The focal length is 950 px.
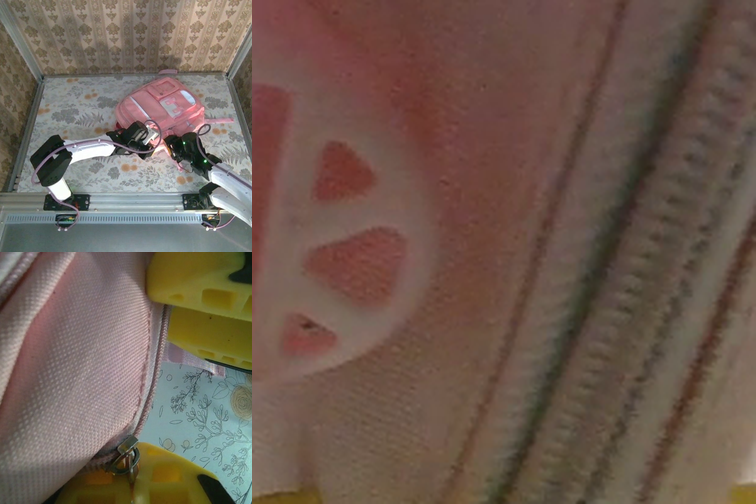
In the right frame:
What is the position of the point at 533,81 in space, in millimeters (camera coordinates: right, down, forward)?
(2, -13, 71)

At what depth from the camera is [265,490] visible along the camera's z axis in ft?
0.317

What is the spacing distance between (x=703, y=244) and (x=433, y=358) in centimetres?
2.6

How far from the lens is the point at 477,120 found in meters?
0.075

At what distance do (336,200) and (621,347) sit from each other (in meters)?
0.026

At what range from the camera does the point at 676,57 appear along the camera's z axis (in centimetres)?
6.7

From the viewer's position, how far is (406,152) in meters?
0.076

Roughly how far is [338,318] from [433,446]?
0.61 inches

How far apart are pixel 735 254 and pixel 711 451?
24 millimetres

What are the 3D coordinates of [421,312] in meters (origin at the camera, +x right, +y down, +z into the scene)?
(-0.007, 0.005, 0.084)

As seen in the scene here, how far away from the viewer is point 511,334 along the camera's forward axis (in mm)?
80

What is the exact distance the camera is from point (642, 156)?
0.234 ft

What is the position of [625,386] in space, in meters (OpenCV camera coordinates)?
(0.010, 0.011, 0.082)

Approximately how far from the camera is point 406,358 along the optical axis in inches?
3.40

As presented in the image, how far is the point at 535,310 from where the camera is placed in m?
0.078

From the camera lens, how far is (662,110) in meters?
0.069
